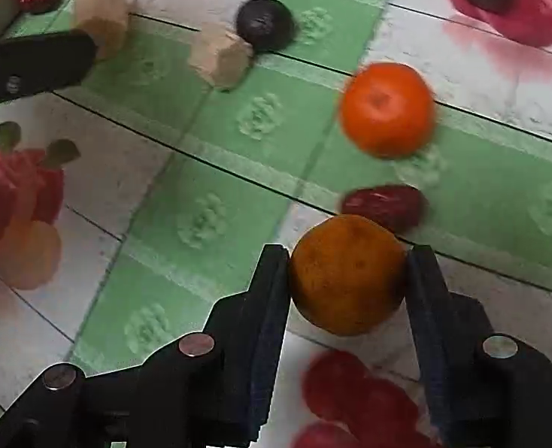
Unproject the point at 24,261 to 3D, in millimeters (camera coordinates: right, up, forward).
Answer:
(-117, -22, 193)

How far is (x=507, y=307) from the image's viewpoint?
0.15m

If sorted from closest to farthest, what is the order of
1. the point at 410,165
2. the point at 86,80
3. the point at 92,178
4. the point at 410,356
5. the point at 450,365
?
1. the point at 450,365
2. the point at 410,356
3. the point at 410,165
4. the point at 92,178
5. the point at 86,80

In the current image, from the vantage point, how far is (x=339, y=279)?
0.352ft

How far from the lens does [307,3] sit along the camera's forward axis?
20.5cm

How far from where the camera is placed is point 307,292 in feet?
0.37

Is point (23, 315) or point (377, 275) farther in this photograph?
point (23, 315)

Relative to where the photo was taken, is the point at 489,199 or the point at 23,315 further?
the point at 23,315

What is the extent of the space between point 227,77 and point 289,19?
3.8 cm

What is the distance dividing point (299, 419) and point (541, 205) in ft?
0.39

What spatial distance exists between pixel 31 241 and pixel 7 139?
64 millimetres

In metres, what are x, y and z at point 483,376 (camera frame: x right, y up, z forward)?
(0.034, -0.028, 0.071)

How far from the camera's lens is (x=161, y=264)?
7.02 inches

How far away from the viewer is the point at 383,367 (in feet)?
0.49

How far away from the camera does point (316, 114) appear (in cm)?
18.5

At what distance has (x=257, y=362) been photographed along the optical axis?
8.1 centimetres

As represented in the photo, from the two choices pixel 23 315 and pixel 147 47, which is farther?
pixel 147 47

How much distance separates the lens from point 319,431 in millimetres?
148

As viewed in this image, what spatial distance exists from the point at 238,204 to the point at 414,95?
78 millimetres

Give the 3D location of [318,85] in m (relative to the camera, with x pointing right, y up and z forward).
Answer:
(0.018, 0.059, 0.190)

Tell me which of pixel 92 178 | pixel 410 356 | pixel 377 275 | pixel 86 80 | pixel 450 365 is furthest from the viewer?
pixel 86 80

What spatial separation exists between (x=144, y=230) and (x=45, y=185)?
0.06 metres
